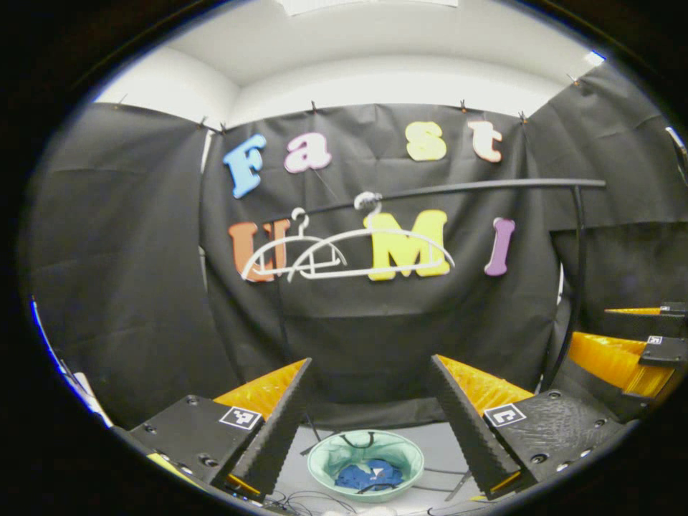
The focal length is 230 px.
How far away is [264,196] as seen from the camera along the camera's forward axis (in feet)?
3.191

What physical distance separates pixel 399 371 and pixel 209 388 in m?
0.930

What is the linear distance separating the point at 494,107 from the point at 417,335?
1.333m

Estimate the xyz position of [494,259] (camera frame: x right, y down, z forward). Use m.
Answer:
(0.597, 0.004, 0.770)

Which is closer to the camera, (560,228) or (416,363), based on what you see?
(560,228)

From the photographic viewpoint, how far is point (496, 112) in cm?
71.3

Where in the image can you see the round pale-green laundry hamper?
(325,466)

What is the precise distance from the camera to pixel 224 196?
0.987 meters

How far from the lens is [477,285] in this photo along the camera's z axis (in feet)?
2.676

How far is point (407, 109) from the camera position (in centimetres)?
86.7

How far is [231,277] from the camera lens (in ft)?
3.229

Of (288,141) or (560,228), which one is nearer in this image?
(560,228)

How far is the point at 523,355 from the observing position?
2.312ft

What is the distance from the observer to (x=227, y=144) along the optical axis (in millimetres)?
985

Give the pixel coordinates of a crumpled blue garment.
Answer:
(369,476)

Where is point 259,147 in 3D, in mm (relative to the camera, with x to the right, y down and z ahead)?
(-433, -610, 958)

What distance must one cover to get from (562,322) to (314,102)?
1.755 m

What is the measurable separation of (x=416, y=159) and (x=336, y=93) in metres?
0.711
